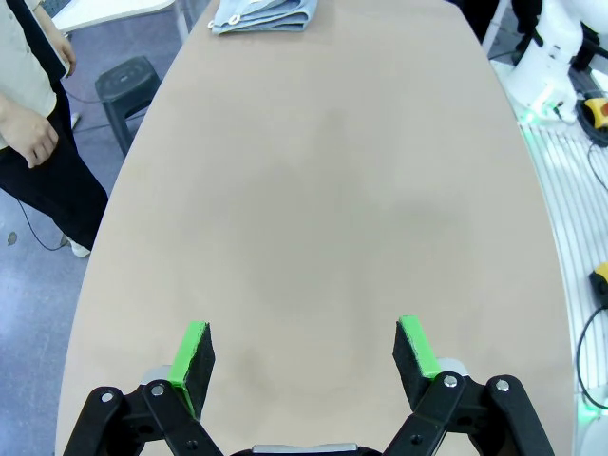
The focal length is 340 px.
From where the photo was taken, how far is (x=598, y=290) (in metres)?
0.471

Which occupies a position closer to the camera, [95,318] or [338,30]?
[95,318]

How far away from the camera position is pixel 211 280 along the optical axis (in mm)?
359

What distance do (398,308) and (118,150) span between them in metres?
1.760

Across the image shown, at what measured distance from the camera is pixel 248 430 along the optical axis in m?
0.290

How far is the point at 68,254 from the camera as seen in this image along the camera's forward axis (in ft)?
4.399

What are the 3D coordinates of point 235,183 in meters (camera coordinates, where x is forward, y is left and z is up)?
(0.414, 0.083, 0.062)

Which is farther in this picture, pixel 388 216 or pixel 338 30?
pixel 338 30

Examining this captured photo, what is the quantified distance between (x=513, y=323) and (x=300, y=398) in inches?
9.83

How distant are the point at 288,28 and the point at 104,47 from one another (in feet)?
8.140

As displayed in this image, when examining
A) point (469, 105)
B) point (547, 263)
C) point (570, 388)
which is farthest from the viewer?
point (469, 105)

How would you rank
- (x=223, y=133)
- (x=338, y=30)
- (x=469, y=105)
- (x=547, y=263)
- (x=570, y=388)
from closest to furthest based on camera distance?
1. (x=570, y=388)
2. (x=547, y=263)
3. (x=223, y=133)
4. (x=469, y=105)
5. (x=338, y=30)

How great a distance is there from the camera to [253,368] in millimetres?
318

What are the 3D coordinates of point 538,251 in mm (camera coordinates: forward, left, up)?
(372, -304, -22)

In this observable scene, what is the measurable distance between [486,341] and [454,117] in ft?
1.090

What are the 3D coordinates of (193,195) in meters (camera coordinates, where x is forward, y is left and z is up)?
(0.407, 0.134, 0.048)

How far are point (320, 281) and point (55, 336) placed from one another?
1.407m

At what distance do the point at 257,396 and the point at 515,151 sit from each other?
484 mm

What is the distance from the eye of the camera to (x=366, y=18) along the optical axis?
602mm

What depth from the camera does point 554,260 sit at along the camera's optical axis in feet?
1.199

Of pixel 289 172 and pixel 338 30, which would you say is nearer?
pixel 289 172

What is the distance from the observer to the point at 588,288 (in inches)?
19.19

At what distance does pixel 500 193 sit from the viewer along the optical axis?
411 mm
